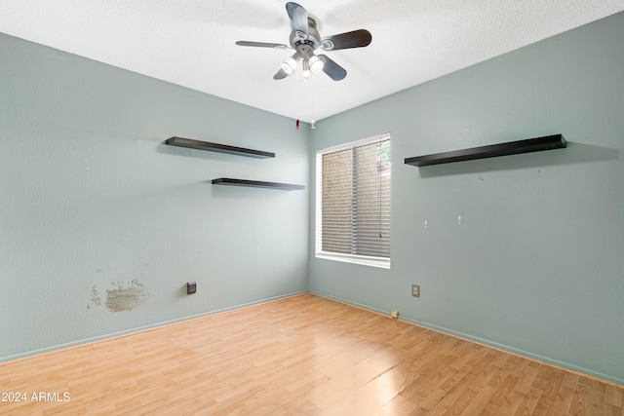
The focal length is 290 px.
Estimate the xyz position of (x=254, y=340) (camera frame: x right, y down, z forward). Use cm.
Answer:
(-53, 122, 266)

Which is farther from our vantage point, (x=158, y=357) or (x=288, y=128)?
(x=288, y=128)

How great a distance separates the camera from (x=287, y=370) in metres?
2.14

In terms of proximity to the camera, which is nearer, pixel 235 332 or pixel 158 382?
pixel 158 382

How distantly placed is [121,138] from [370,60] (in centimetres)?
248

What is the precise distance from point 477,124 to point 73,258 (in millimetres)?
3842

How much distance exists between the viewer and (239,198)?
3.61 metres

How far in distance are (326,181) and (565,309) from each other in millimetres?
2949

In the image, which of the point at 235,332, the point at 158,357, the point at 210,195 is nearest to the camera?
the point at 158,357

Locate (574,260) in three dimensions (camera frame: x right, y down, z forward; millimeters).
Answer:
(1963, 393, 2156)

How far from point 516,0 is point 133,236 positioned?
3.64 meters

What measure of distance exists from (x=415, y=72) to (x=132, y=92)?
2.81m

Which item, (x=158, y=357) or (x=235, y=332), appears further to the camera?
(x=235, y=332)

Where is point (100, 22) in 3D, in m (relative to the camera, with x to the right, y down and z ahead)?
(-1.58, -1.38, 2.15)

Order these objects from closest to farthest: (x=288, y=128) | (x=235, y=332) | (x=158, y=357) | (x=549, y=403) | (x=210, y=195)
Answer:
(x=549, y=403), (x=158, y=357), (x=235, y=332), (x=210, y=195), (x=288, y=128)

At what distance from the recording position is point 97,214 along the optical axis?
2666 millimetres

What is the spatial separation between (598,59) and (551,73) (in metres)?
0.26

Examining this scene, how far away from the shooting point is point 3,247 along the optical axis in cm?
227

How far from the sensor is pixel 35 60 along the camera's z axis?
2.41 metres

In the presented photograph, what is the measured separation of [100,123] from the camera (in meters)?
2.70

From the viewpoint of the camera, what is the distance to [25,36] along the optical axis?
2.32 meters

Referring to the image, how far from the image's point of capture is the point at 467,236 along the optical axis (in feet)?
8.87

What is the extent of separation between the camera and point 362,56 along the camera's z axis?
2.54m
